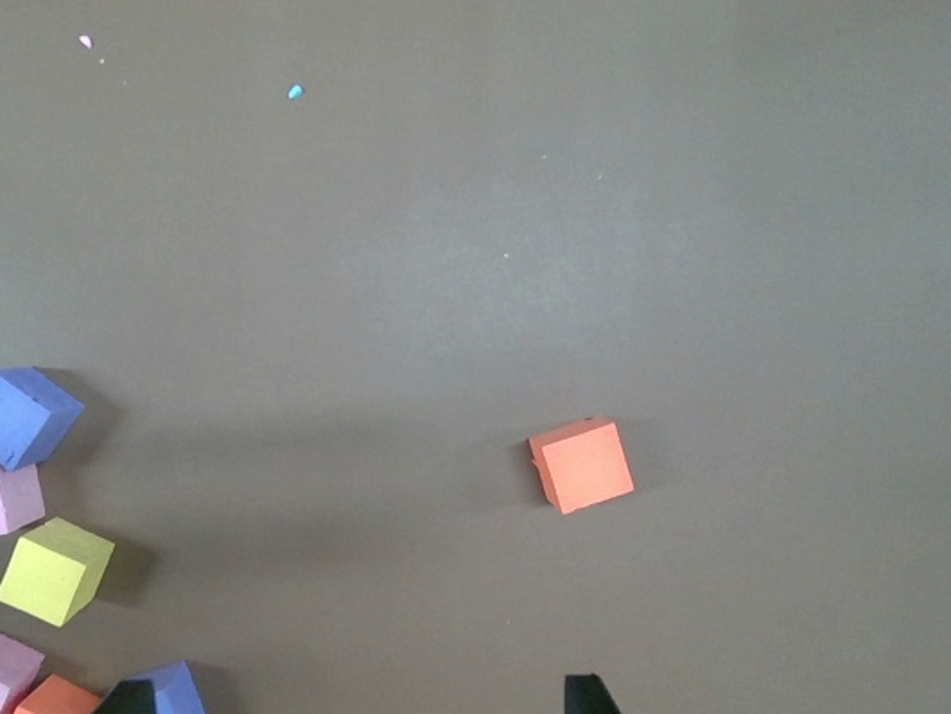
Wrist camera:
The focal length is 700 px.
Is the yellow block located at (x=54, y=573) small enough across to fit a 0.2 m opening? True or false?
True.
